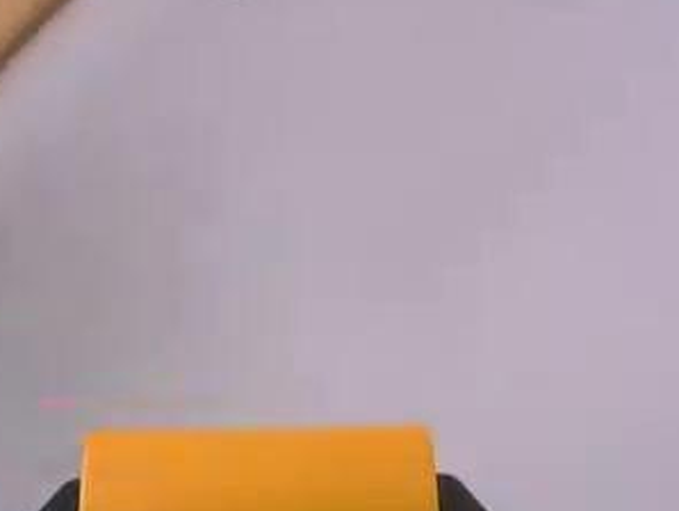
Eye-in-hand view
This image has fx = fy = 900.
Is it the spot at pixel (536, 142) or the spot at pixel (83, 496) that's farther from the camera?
spot at pixel (536, 142)
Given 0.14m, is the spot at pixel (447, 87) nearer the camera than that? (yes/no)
no
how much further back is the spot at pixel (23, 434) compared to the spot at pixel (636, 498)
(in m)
0.095
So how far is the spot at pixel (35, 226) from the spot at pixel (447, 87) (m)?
0.184
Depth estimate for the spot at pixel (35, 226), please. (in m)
0.374
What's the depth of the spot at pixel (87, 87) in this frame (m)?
0.413
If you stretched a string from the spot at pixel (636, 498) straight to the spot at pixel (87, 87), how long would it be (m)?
0.302
